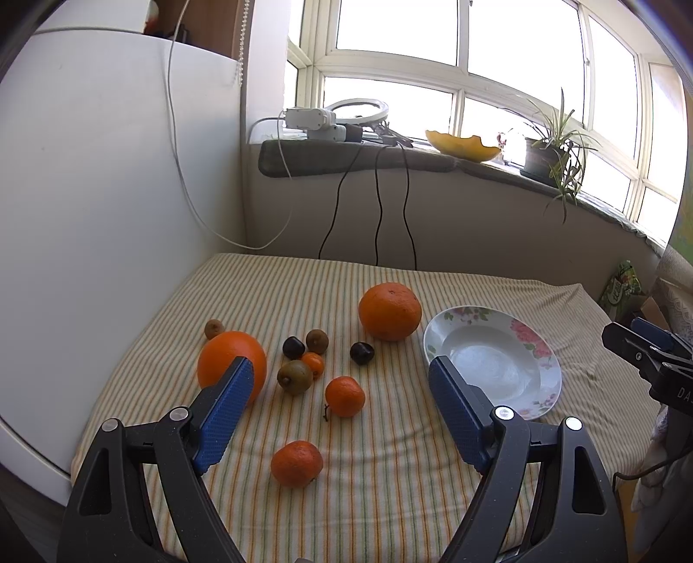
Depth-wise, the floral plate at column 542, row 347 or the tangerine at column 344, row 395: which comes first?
the tangerine
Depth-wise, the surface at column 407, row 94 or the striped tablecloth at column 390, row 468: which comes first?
the striped tablecloth at column 390, row 468
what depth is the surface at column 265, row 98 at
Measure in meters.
0.527 meters
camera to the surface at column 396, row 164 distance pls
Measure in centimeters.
48.9 centimeters
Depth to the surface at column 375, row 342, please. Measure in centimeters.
30.3 centimeters
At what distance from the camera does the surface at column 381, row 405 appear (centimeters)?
23.1 centimeters
